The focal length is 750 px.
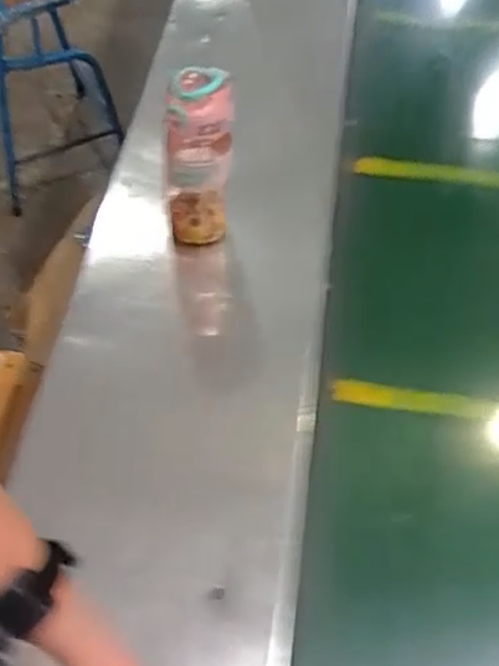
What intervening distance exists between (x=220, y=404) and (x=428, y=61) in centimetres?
64.7

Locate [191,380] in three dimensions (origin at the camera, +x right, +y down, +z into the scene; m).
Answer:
(-0.062, 0.050, 0.780)

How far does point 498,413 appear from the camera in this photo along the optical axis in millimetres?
749

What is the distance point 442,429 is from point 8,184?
136.1 centimetres

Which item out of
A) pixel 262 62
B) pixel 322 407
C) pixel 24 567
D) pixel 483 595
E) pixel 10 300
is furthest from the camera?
pixel 10 300

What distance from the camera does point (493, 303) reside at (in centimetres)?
151.9

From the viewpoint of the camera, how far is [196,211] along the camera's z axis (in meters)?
0.836

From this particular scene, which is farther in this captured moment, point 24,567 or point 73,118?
point 73,118

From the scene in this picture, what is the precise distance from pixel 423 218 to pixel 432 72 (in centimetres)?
41.5

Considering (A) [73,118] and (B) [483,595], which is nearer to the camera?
(B) [483,595]

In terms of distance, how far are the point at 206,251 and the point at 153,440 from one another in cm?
23.7

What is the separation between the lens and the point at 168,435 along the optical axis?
2.438ft

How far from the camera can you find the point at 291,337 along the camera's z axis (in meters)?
1.239

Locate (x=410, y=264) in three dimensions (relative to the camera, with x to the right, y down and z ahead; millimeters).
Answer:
(311, -131, 1543)

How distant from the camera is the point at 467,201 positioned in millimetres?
1454

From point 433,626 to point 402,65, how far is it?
79.2 centimetres

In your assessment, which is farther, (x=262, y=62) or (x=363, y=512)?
(x=262, y=62)

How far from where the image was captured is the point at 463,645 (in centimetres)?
68.1

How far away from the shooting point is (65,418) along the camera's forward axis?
75.8 centimetres

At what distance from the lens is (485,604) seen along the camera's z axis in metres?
0.691

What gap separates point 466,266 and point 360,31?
1.819 feet

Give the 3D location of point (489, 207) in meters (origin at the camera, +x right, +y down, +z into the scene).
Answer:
(0.435, -0.227, 1.466)

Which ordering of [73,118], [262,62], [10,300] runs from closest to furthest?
[262,62]
[10,300]
[73,118]
